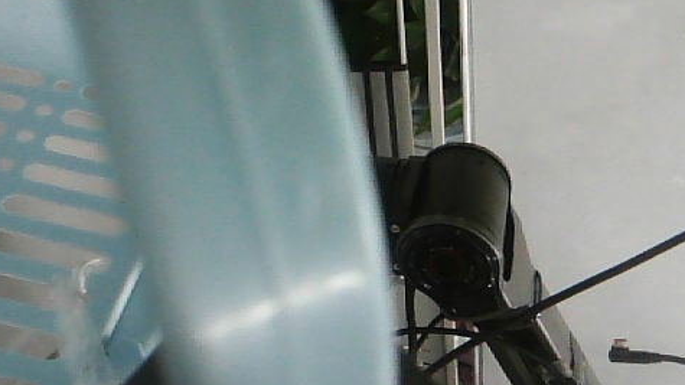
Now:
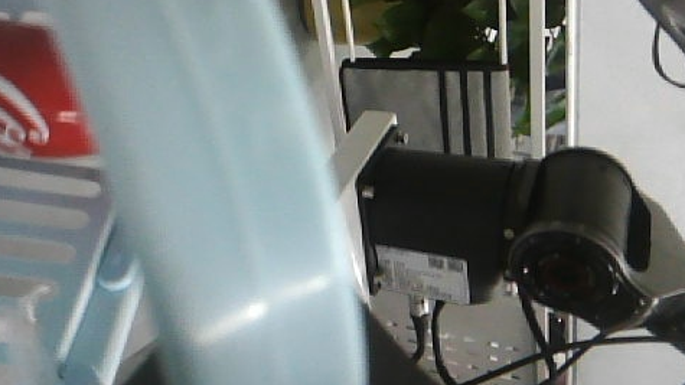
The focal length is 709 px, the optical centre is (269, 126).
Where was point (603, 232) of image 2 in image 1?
[481, 224]
